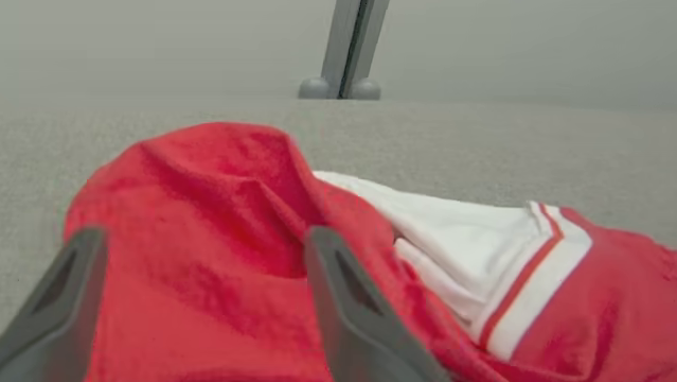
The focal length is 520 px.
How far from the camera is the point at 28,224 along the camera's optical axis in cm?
23.4

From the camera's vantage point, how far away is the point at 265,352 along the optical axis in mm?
177

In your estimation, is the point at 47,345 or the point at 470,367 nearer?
the point at 47,345

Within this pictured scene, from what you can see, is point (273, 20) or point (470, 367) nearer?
point (470, 367)

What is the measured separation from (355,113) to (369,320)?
1.064 ft

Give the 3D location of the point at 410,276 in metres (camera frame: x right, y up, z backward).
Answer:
(0.027, -0.033, -0.212)

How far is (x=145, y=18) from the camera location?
24.58 inches

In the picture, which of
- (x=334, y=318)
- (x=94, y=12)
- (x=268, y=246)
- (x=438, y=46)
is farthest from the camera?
(x=438, y=46)

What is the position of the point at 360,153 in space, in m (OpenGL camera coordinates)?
(0.013, 0.025, -0.343)

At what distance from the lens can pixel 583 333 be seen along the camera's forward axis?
0.177 metres

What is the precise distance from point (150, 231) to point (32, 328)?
0.491ft

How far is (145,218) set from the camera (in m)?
0.219

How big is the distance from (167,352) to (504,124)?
0.318 m

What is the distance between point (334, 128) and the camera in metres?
0.368

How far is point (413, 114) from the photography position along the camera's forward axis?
1.346ft

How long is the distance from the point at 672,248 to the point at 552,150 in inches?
4.08

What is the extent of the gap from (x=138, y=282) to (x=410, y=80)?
615 mm

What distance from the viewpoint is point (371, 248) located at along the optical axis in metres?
0.204

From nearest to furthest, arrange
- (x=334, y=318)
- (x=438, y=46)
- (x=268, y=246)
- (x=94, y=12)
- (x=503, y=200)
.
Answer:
(x=334, y=318) < (x=268, y=246) < (x=503, y=200) < (x=94, y=12) < (x=438, y=46)

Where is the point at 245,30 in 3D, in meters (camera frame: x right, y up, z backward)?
(-0.118, 0.207, -0.660)

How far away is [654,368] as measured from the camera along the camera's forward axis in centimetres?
17.3

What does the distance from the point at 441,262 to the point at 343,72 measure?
558 mm

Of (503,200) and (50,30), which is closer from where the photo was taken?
(503,200)
